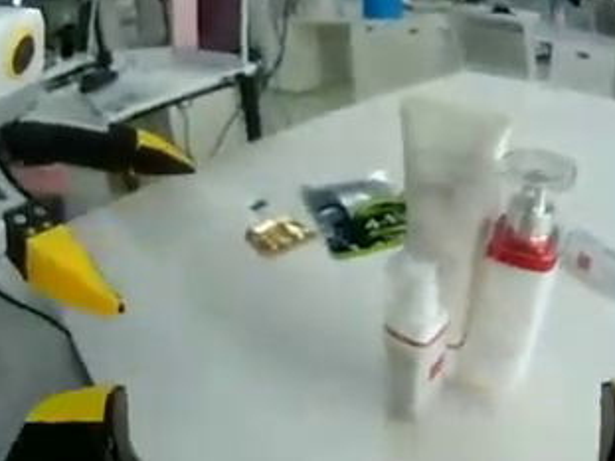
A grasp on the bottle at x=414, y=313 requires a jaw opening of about 3 cm.
